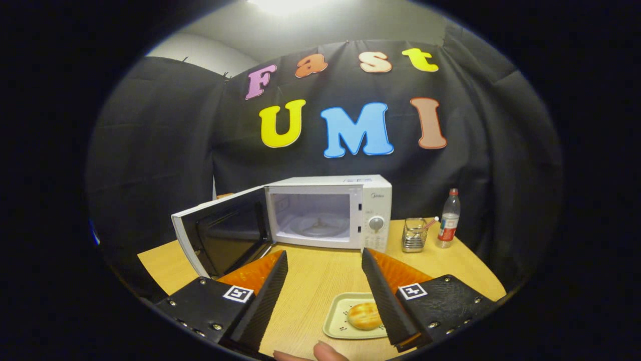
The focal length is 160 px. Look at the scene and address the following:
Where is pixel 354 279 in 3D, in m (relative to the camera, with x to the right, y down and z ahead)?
(0.073, 0.261, 0.339)

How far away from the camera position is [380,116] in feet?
2.215

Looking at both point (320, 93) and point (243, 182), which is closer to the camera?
point (320, 93)

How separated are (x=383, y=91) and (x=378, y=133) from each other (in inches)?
10.78

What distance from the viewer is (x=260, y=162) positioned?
35.11 inches

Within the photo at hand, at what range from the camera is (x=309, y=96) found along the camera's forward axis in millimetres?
771

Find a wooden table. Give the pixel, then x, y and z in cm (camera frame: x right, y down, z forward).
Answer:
(310, 281), at (-3.5, 26.6, 34.1)

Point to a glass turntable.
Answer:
[318, 228]

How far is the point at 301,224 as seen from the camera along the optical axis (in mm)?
586

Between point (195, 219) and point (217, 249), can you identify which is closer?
point (195, 219)

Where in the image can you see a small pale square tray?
(340, 313)

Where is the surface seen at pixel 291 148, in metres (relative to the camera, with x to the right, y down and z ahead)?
(-0.175, -0.231, 0.831)

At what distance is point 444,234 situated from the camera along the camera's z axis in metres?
0.388

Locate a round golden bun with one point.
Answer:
(364, 316)

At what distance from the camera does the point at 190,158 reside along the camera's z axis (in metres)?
0.817

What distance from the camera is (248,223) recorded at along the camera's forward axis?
0.409 meters

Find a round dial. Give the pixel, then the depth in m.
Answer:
(376, 223), 0.406 m

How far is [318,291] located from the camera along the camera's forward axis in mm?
302

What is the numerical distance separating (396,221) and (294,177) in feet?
1.852

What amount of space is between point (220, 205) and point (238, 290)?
298 mm

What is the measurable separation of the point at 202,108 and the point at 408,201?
1497mm

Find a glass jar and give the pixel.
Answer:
(414,234)

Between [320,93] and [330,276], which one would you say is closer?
[330,276]
